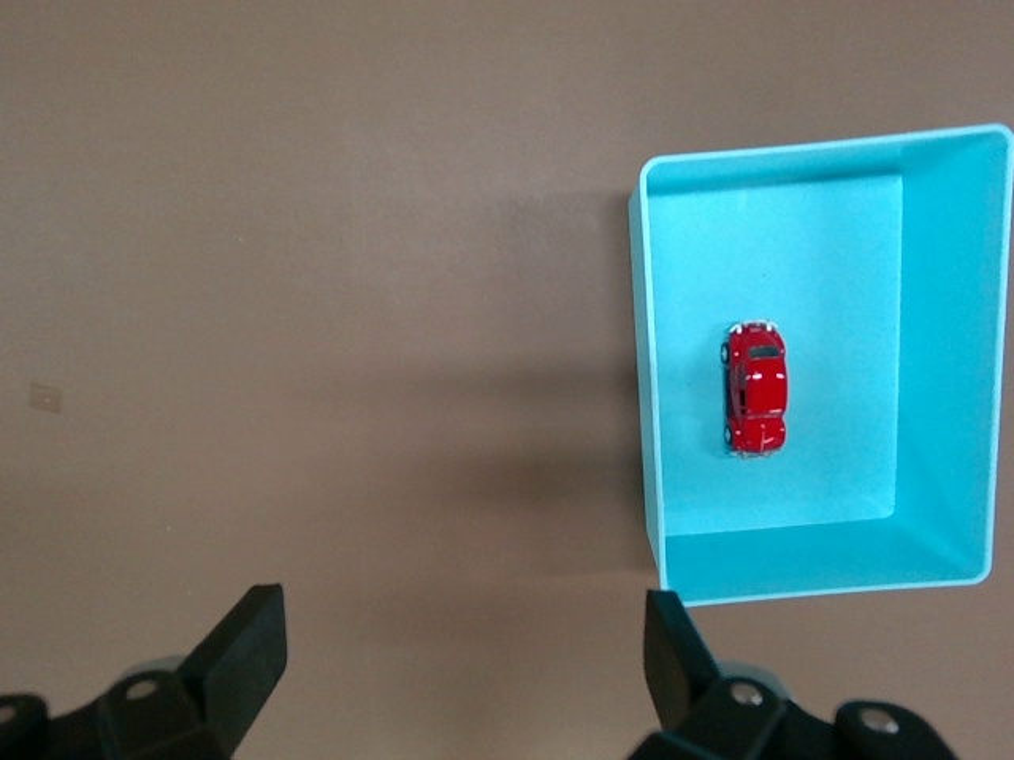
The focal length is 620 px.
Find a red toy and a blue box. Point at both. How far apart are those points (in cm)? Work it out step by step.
Red toy: at (754, 347), depth ≈ 48.5 cm
Blue box: at (864, 244), depth ≈ 50.0 cm
Difference in the image plane ≈ 12.9 cm
Depth difference = 50.0 - 48.5 = 1.5 cm
Straight-line distance = √(difference in the image plane² + depth difference²) = √(12.9² + 1.5²) = 13.0 cm
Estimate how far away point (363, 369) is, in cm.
52.3
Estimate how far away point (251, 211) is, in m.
0.502
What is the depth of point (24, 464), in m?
0.539
